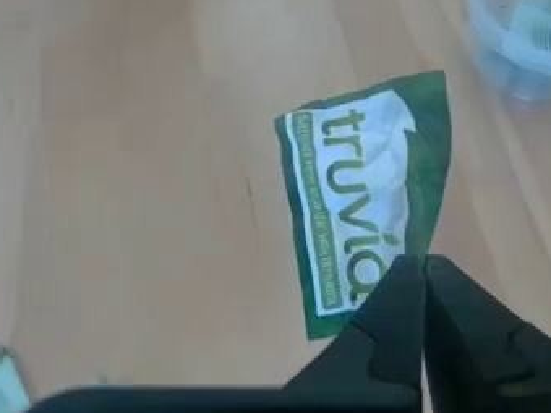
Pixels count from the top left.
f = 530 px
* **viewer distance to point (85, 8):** 375 mm
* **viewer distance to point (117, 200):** 295 mm
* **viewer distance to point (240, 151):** 310 mm
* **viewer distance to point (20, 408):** 241 mm
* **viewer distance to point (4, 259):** 279 mm
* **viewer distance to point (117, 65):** 346 mm
